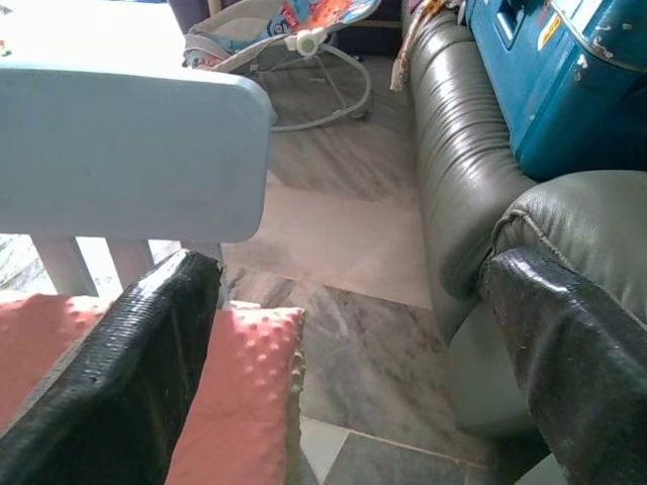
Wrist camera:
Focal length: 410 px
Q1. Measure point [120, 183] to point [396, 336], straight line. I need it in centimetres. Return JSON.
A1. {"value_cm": 69.1}

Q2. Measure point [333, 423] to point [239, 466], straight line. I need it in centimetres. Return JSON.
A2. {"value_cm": 46.7}

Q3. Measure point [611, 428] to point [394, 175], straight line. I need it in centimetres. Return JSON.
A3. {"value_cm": 125.4}

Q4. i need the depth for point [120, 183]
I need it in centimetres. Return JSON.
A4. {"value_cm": 45.2}

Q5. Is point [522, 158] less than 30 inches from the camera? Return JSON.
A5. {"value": true}

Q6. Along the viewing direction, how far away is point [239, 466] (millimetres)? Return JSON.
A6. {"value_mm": 402}

